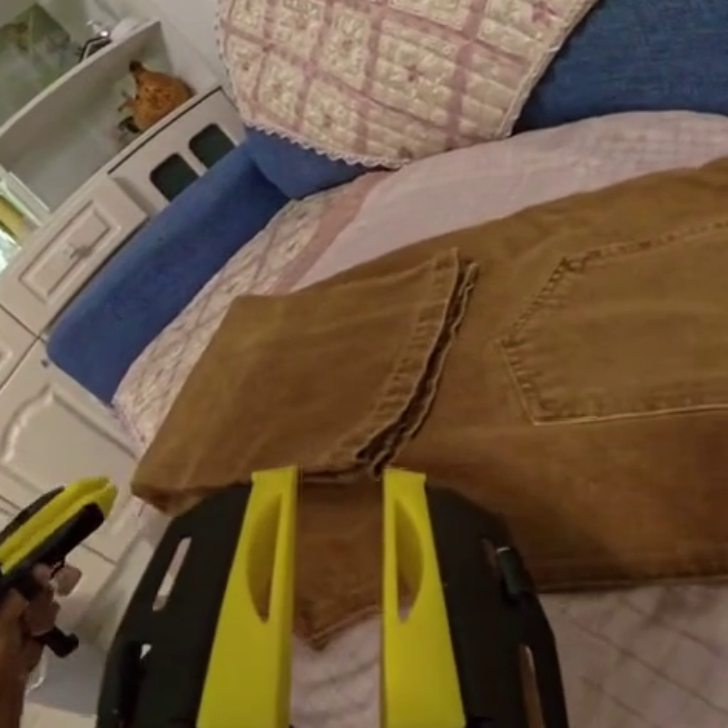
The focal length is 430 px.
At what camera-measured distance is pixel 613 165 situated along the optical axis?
2.459ft

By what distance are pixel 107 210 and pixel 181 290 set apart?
874 millimetres

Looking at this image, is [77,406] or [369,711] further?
[77,406]

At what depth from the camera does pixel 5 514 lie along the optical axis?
2.023 m

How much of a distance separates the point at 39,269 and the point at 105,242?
40.9cm

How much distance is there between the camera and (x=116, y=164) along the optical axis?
7.373 feet

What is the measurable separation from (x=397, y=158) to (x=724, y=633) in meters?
1.491

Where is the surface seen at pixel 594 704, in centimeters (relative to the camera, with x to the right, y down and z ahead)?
(18.1, 24.1, 23.0)

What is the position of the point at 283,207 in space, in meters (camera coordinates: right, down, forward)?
(-0.396, -0.799, 2.165)

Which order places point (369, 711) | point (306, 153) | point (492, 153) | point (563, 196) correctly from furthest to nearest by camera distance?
point (306, 153) → point (492, 153) → point (563, 196) → point (369, 711)

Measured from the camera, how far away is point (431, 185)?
1.141m

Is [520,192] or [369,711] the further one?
[520,192]

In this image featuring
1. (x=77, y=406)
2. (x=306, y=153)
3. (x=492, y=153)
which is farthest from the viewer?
(x=77, y=406)

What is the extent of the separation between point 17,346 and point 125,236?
2.896ft

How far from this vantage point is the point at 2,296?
77.66 inches

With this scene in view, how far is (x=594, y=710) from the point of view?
0.227m

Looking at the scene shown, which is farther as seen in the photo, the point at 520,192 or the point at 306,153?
the point at 306,153

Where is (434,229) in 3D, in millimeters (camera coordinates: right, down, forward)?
(153, -305, 970)

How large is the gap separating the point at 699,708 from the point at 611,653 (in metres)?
0.084

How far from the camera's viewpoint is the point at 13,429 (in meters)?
2.073

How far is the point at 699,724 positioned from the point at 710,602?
9.2cm

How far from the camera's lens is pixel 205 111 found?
8.176 ft

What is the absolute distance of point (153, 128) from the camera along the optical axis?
2.314 m
